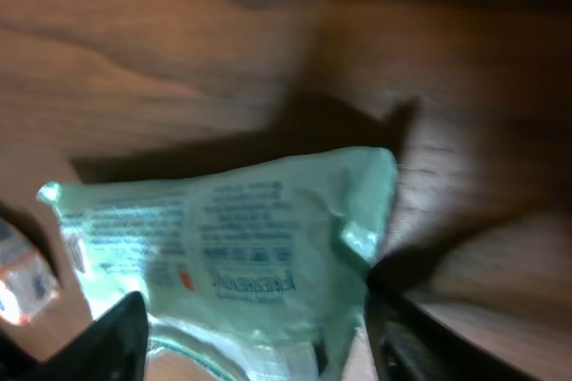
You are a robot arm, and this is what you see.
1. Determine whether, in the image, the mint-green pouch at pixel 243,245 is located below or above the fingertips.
above
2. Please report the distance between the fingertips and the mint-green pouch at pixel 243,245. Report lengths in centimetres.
2.3 centimetres
